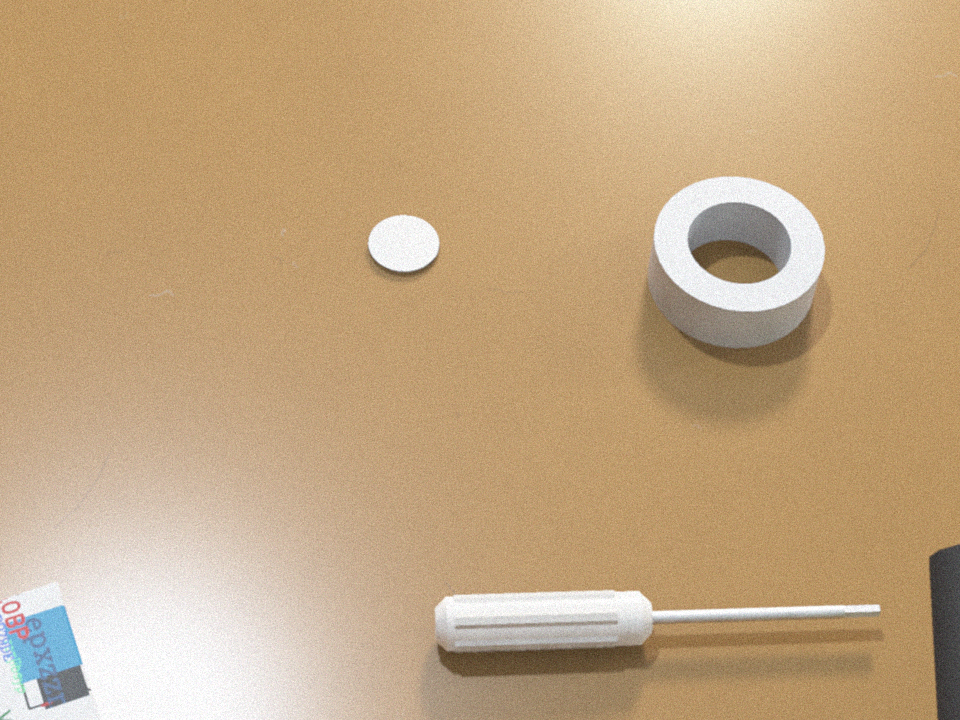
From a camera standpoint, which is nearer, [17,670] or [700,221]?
[17,670]

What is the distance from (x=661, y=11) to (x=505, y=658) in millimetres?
254

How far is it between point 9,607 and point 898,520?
251 mm

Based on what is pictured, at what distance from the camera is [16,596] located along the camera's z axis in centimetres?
52.7

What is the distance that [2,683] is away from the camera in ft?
1.68

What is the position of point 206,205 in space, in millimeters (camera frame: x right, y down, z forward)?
(-87, -49, 640)

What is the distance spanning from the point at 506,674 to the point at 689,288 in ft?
0.43

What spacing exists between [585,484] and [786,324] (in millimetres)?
83

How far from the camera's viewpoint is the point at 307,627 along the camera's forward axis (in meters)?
0.56

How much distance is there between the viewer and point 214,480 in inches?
22.90

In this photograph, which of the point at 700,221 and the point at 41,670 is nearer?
the point at 41,670

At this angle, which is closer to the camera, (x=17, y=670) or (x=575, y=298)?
(x=17, y=670)

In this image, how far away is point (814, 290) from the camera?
0.62 meters

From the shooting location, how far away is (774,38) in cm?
69.1

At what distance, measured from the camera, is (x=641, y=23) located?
69.3 centimetres

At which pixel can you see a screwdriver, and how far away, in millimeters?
(587, 619), 544 millimeters

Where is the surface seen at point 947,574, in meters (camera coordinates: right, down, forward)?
(0.096, 0.044, 0.413)

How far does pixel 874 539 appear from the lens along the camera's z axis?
1.899 feet
